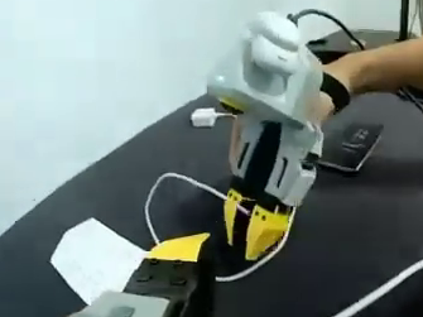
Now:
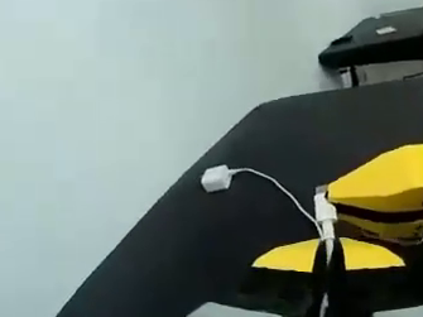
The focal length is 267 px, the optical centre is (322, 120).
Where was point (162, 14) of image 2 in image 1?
out of view
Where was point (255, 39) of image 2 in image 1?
[249, 21]
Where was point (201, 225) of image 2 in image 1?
[189, 147]
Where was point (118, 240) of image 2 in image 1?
[104, 154]
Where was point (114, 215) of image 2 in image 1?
[107, 130]
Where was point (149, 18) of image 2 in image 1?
out of view
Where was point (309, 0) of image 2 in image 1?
[299, 1]
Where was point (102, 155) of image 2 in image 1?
[114, 77]
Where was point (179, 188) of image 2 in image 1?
[167, 123]
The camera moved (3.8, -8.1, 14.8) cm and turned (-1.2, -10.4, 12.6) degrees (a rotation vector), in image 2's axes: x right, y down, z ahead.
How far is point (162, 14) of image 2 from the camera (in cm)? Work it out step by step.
In image 1: out of view, so can't triangulate
Estimated depth ≈ 51.6 cm
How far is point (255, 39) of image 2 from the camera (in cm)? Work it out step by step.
In image 1: (249, 21)
Lens distortion: too large to triangulate
Estimated depth ≈ 84.4 cm
